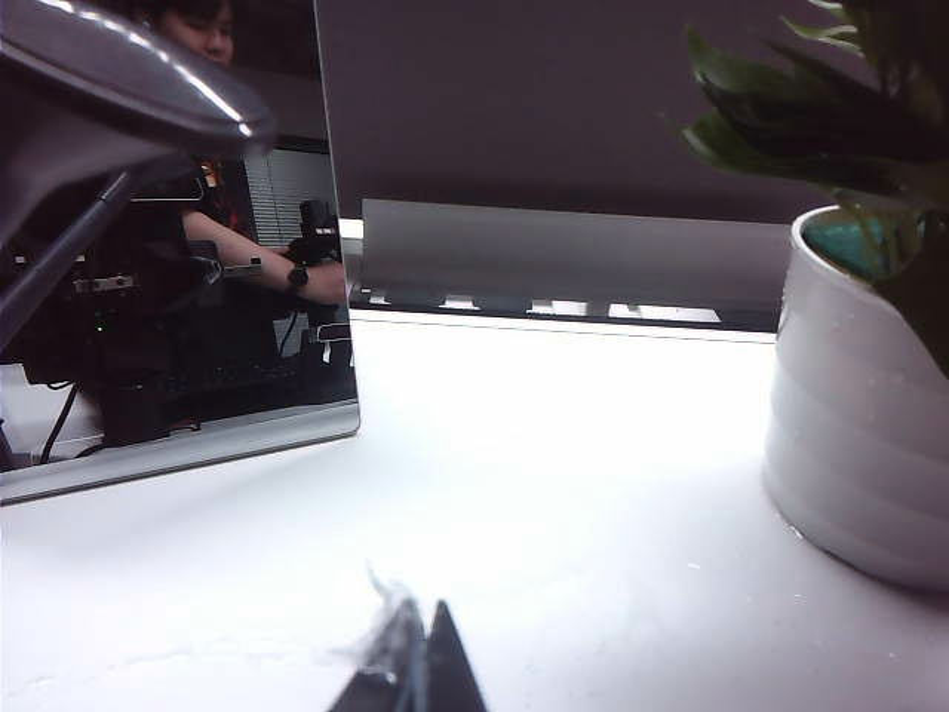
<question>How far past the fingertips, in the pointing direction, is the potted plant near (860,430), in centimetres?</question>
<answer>about 16.1 cm</answer>
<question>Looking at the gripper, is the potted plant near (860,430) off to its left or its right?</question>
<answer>right</answer>
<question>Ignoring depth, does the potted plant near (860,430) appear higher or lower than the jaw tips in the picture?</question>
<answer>higher</answer>
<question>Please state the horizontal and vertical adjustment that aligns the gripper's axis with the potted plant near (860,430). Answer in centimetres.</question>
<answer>right 15.8 cm, then down 7.8 cm</answer>
